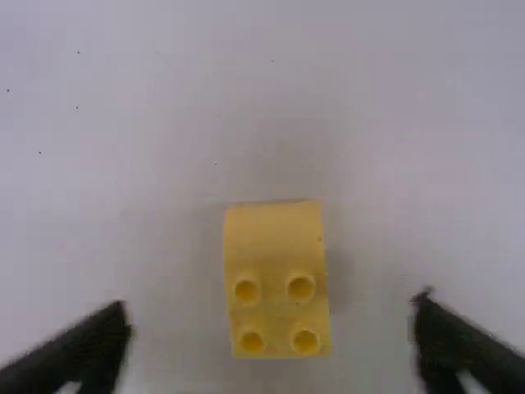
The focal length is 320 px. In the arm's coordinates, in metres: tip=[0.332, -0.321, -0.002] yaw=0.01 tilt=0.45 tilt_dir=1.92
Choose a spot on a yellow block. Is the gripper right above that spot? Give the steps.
Yellow block: at (274, 250)
Spot straight below the gripper: (271, 315)
Offset right in the image ≈ 0.000 m
Offset up in the image ≈ 0.020 m
Image right, in the arm's axes = (cos(yaw), sin(yaw)) = (cos(0.01), sin(0.01)) = (1.000, 0.010)
Image up, in the arm's axes = (-sin(yaw), cos(yaw)) = (-0.010, 1.000)
Move = offset right × image right + offset up × image up = 0.000 × (1.000, 0.010) + 0.020 × (-0.010, 1.000) = (0.000, 0.020) m
Goal = tip + move = (0.332, -0.321) + (0.000, 0.020) = (0.332, -0.301) m
Distance to move = √(0.000² + 0.020²) = 0.02000 m
Lined up (within 0.02 m)? 0.02000 ≥ 0.02, so no
